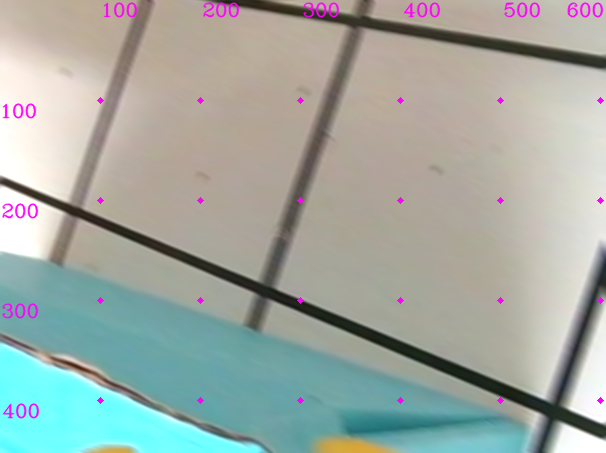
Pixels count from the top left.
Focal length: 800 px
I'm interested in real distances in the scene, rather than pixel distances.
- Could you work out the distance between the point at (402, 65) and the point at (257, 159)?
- 0.061 m.
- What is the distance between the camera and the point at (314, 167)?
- 0.279 m.
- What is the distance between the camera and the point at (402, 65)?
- 0.271 m.
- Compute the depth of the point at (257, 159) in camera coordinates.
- 0.290 m.
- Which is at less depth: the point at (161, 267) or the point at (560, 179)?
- The point at (560, 179).
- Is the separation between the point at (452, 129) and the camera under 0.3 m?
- Yes.
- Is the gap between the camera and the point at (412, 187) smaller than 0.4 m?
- Yes.
